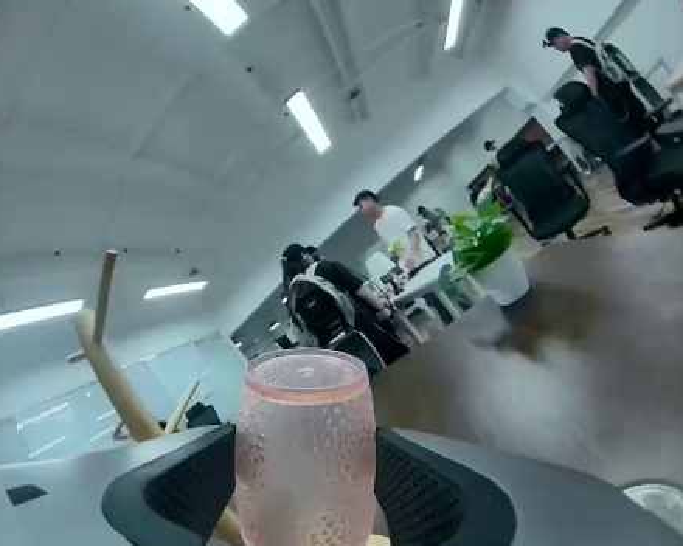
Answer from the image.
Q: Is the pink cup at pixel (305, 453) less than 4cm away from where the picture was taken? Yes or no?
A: no
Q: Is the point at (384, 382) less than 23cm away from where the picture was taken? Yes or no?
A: no
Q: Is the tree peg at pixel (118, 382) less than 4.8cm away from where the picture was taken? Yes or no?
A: no
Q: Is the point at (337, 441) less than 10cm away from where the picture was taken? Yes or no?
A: yes
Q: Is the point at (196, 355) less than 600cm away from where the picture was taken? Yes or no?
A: yes
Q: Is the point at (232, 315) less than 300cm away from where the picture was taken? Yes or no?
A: no
